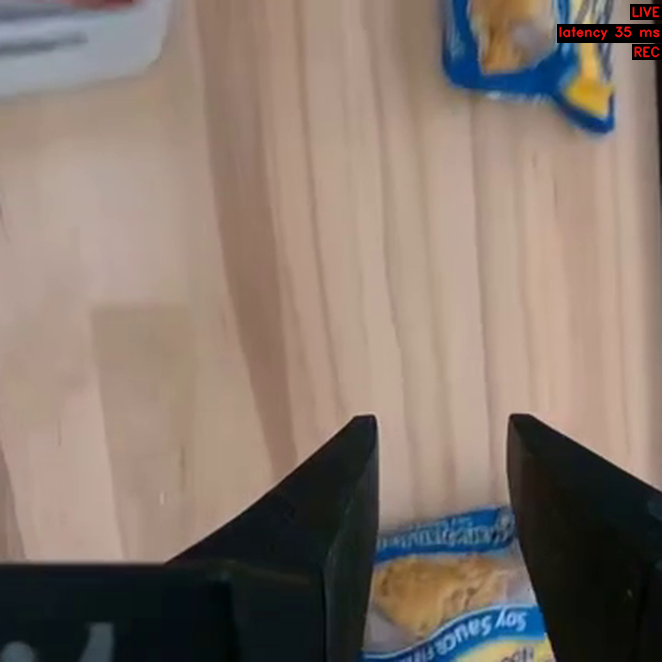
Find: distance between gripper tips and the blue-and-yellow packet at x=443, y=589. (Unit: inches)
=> Around 8.9 inches
